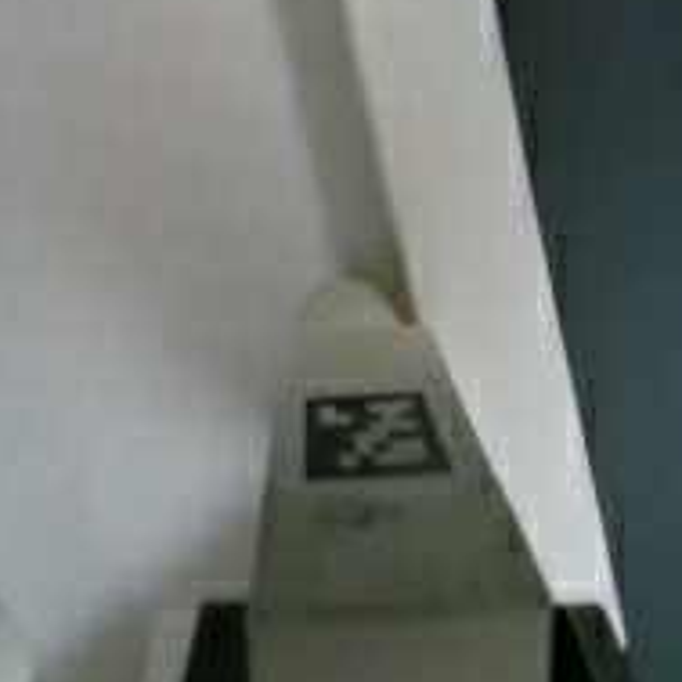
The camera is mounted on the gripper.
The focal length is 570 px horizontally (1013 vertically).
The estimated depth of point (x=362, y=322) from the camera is 13.4 cm.
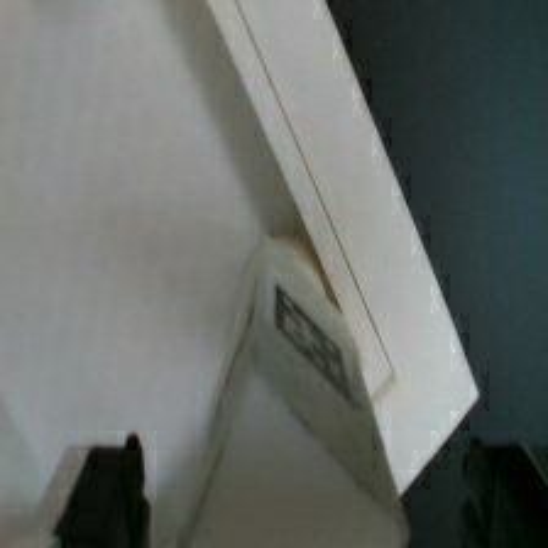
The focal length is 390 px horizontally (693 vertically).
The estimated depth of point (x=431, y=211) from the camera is 14.7 cm.
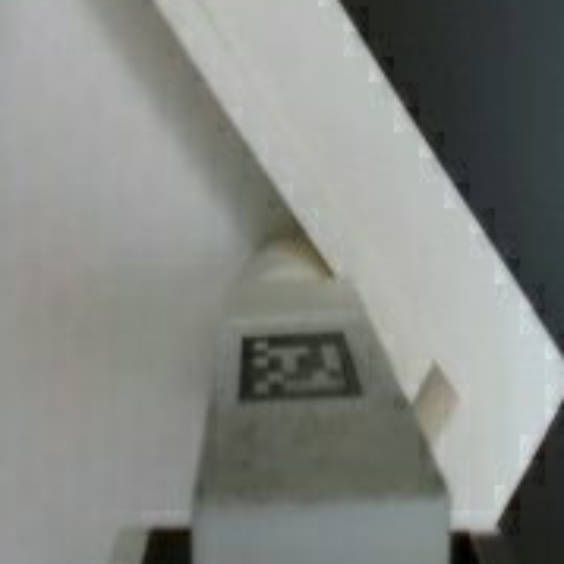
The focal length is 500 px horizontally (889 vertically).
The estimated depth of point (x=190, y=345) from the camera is 14.5 cm.
